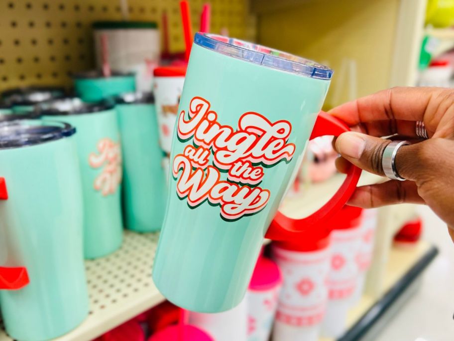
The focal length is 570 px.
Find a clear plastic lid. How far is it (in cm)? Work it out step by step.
Location: (263, 56)
Edges: (195, 37), (331, 75)
Size in the image = √((331 − 195)² + (75 − 37)²) = 141 px
Physical size ≈ 10.7 cm
Distance from the camera = focal length × physical size ÷ size in the image = 570 × 10.7 ÷ 141 = 43.3 cm
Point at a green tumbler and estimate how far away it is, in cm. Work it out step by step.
Location: (95, 169)
Edges: (83, 102), (110, 252)
Size in the image = √((110 − 83)² + (252 − 102)²) = 152 px
Physical size ≈ 16.3 cm
Distance from the camera = focal length × physical size ÷ size in the image = 570 × 16.3 ÷ 152 = 61.1 cm
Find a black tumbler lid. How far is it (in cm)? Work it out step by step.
Location: (71, 107)
Edges: (35, 108), (113, 105)
Size in the image = √((113 − 35)² + (108 − 105)²) = 78 px
Physical size ≈ 8.5 cm
Distance from the camera = focal length × physical size ÷ size in the image = 570 × 8.5 ÷ 78 = 62.1 cm
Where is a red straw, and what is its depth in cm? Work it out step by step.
Location: (165, 33)
Edges: (164, 11), (166, 55)
Size in the image = √((166 − 164)² + (55 − 11)²) = 44 px
Physical size ≈ 6.3 cm
Distance from the camera = focal length × physical size ÷ size in the image = 570 × 6.3 ÷ 44 = 81.6 cm
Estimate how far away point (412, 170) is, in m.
0.46
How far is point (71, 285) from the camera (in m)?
0.53
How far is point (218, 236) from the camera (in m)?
0.47
